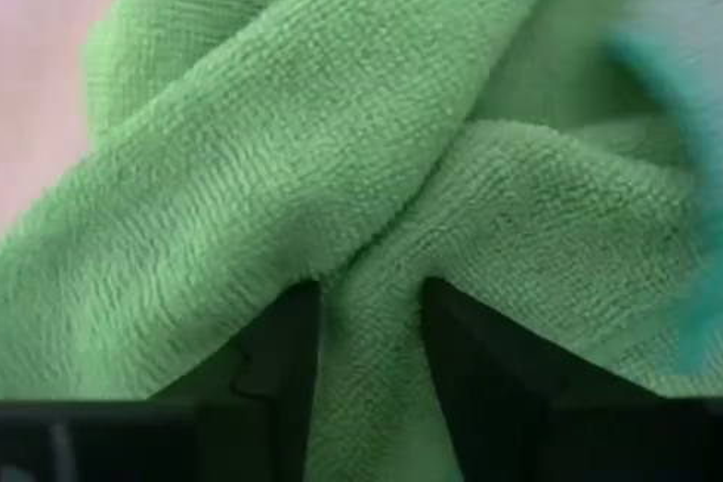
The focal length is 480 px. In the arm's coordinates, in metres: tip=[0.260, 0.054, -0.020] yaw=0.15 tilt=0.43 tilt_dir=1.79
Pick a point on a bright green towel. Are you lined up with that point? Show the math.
Bright green towel: pixel (374, 126)
Spot straight below the gripper: (371, 303)
Offset right in the picture ≈ -0.001 m
Offset up in the picture ≈ 0.036 m
Picture right, in the arm's axes = (cos(yaw), sin(yaw)) = (cos(0.15), sin(0.15)) = (0.989, 0.149)
Picture up, in the arm's axes = (-sin(yaw), cos(yaw)) = (-0.149, 0.989)
Move = offset right · picture right + offset up · picture up = -0.001 · (0.989, 0.149) + 0.036 · (-0.149, 0.989) = (-0.006, 0.035) m
Goal = tip + move = (0.260, 0.054) + (-0.006, 0.035) = (0.254, 0.089) m
Length of the move = √((-0.006)² + 0.035²) = 0.036 m
Lined up (within 0.02 m)? 0.036 ≥ 0.02, so no
